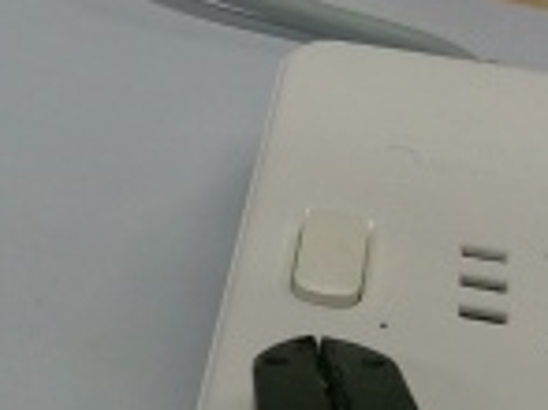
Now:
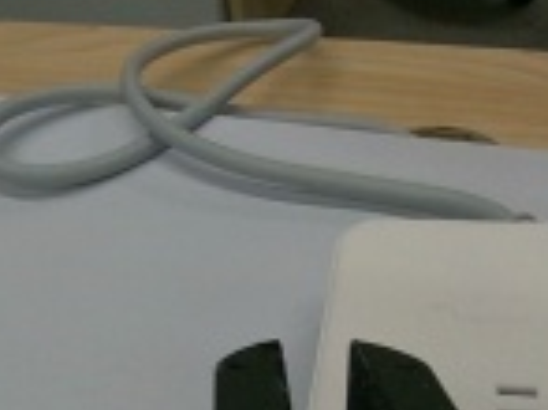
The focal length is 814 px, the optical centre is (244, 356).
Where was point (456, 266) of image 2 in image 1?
[423, 106]
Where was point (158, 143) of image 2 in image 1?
out of view
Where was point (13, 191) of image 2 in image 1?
out of view
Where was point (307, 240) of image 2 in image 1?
[242, 69]
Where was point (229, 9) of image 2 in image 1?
out of view
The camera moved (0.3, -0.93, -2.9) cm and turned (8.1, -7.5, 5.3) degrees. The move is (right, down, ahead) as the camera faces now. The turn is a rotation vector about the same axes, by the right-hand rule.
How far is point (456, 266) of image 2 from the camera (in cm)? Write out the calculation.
In image 1: (423, 106)
Lens distortion: small
Without the rotation = (423, 106) rotated by (-8.1, 7.5, -5.3) degrees = (511, 201)
Parallax in y = 201 - 266 = -65 px
Pixels from centre = 201 - 356 = -155 px
Depth = (focal length · move down - pixels from centre · move ahead) / parallax = (814 · (-0.93) - (-155) · (-2.9)) / (-65) = (-757.02 - 449.5) / (-65) = -1206.52 / (-65) = 18.6 cm
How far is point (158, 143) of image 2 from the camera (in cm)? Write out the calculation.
In image 1: out of view, so can't triangulate
Depth ≈ 27.3 cm
